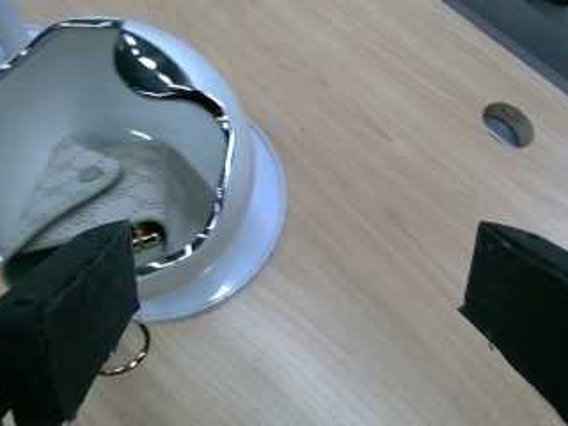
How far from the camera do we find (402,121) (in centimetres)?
32.7

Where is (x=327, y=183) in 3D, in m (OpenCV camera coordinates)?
(0.032, -0.022, 0.288)

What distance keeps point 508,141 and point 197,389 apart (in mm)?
320

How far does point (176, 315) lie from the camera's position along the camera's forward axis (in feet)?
0.71

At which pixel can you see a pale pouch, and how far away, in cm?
(82, 199), 15.5 cm

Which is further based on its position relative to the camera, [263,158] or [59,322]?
[263,158]

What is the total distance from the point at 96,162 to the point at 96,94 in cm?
5.7

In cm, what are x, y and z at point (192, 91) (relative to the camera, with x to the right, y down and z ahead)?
(-3.7, -4.9, 15.5)

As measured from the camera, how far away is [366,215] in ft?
0.93

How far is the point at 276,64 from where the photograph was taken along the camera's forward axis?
1.070 feet

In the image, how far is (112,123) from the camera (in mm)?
229

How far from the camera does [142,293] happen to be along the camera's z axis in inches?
6.19

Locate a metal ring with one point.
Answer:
(123, 352)

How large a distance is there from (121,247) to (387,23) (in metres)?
0.37

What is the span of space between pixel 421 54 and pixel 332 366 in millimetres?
292

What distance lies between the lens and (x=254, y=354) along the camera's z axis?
0.23 metres

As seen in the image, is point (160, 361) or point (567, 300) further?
point (160, 361)

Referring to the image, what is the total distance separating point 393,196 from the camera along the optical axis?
0.969 feet

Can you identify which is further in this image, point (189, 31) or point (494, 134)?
point (494, 134)
